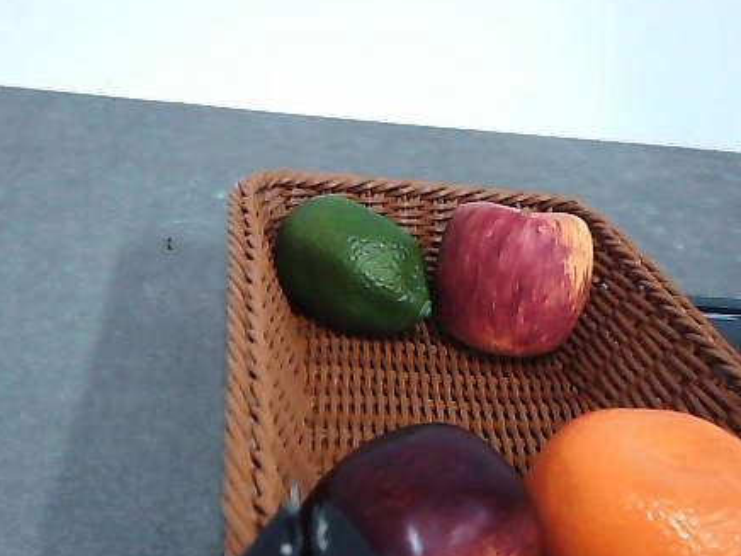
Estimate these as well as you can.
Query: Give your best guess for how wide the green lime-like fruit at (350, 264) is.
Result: ~0.057 meters.
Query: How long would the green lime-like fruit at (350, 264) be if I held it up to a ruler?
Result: ~0.084 meters.
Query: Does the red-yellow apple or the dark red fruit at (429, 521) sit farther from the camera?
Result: The red-yellow apple.
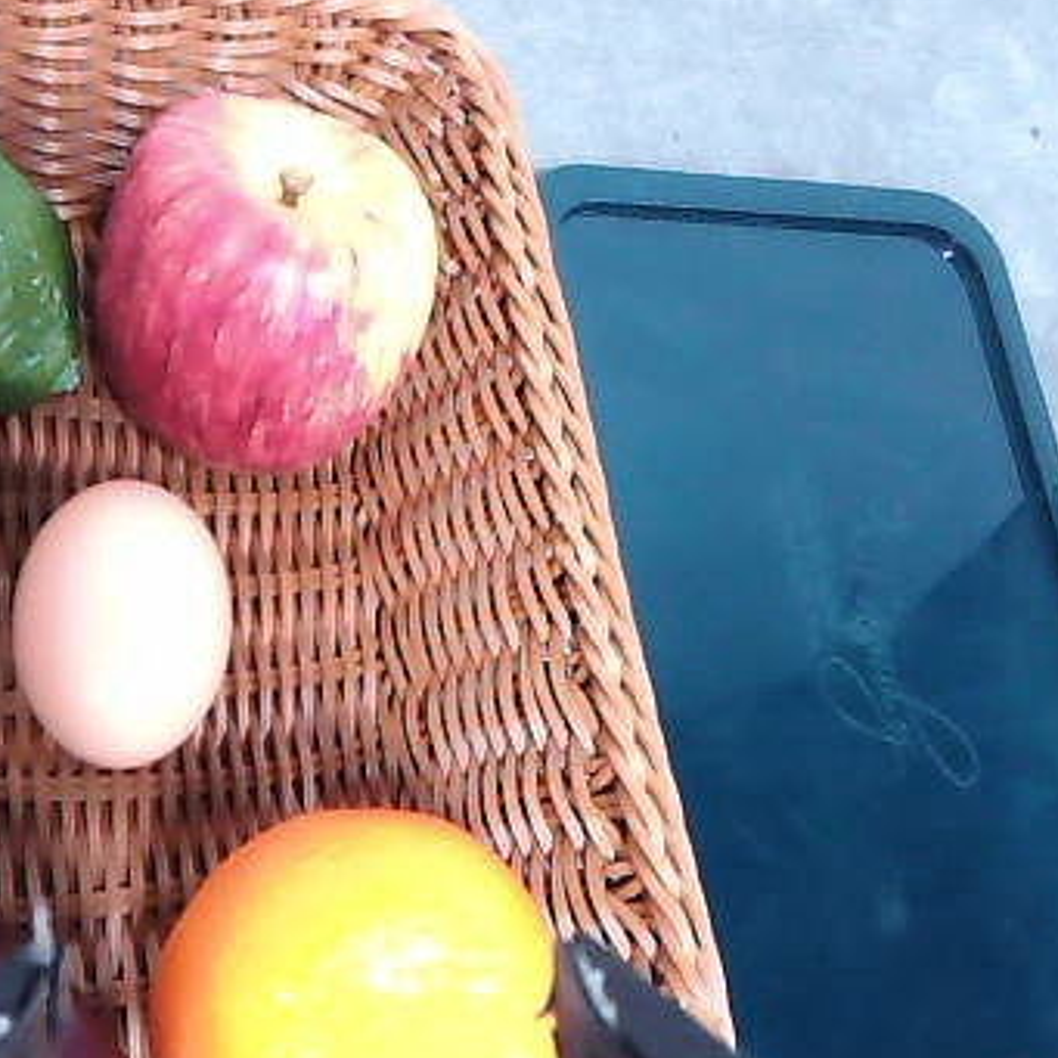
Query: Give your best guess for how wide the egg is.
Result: ~0.042 meters.
